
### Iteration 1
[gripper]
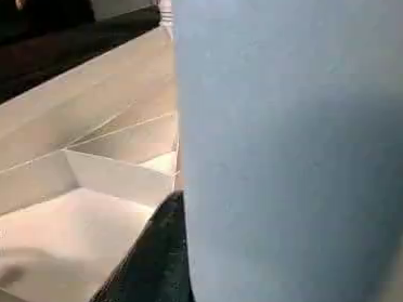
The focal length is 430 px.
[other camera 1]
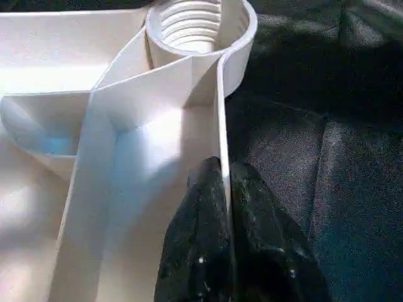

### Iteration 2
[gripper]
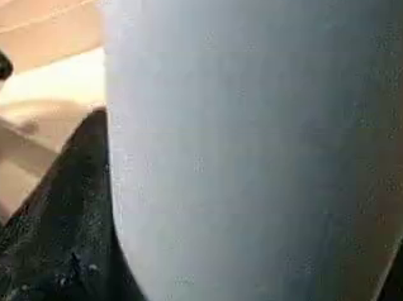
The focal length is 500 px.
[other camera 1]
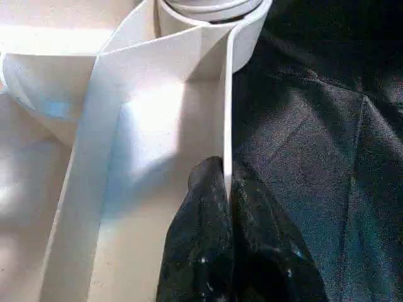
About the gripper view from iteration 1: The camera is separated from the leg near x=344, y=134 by 47 millimetres.
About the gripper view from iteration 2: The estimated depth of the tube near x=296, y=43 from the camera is 46 millimetres.
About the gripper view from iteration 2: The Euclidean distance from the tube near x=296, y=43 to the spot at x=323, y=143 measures 12 millimetres.
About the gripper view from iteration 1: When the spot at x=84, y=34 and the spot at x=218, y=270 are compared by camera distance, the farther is the spot at x=84, y=34.
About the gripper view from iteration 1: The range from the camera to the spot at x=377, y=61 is 44 millimetres.
